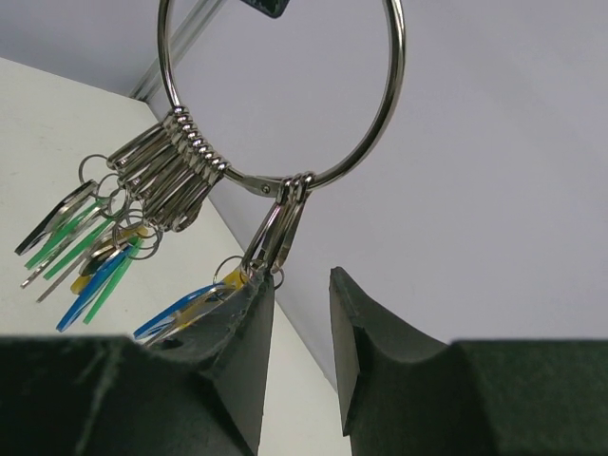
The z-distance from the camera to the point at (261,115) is 74 cm.
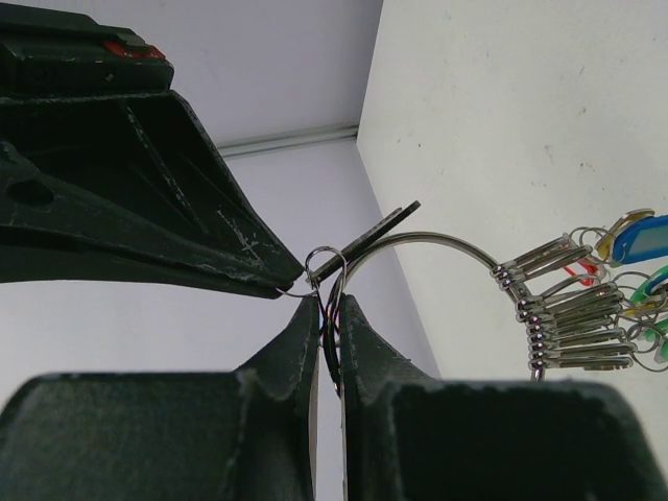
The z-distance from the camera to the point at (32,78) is 11 cm.
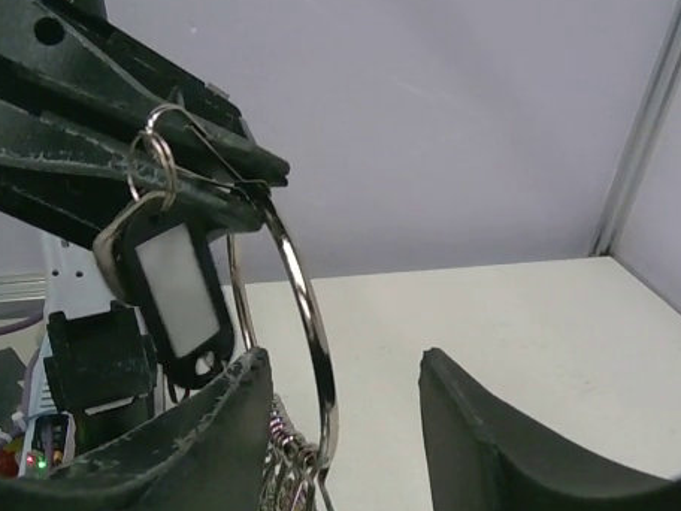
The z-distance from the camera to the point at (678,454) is 58 cm.
